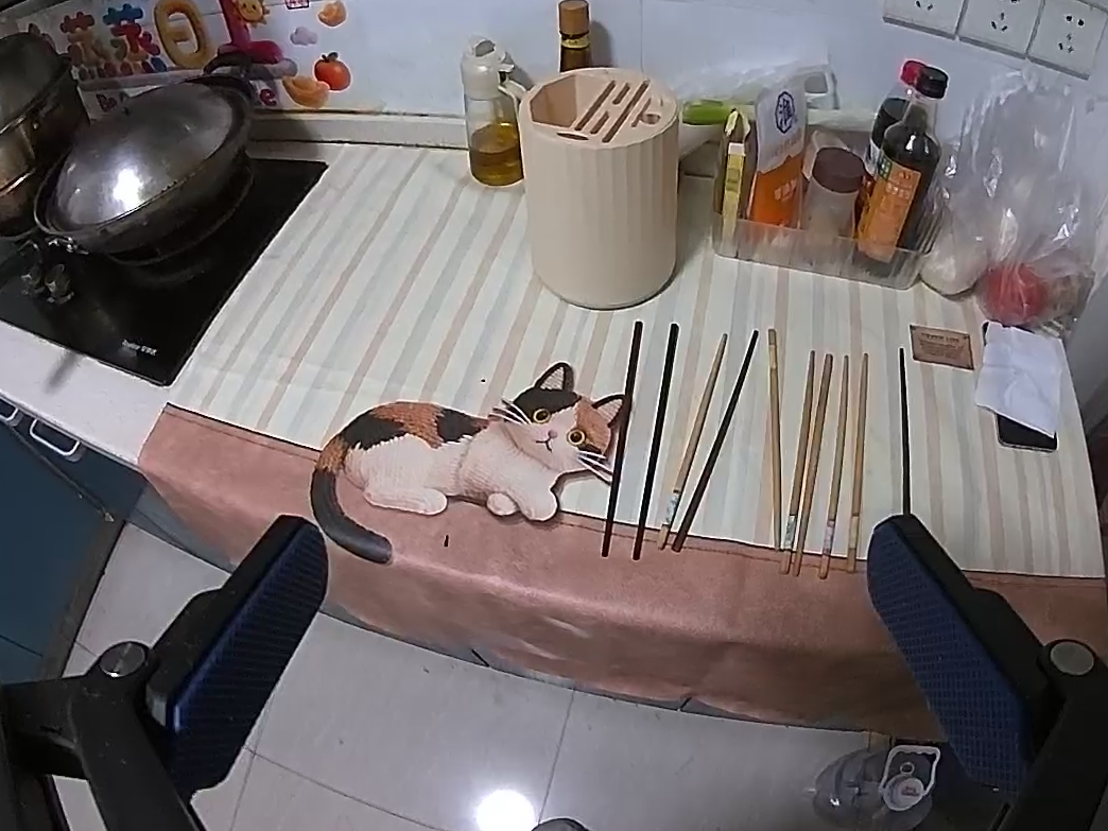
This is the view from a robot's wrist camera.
In image coordinates where y increases downward, which object has the smaller y value: the tissue or the oil bottle at pixel column 494, row 130? Answer: the oil bottle
If I drag the tissue straight away from the oil bottle at pixel column 494, row 130, which way does it move in the image, left or right? Answer: right
Reading across the image the way English is read, which one comes later, the tissue or the oil bottle at pixel column 494, row 130? Answer: the tissue
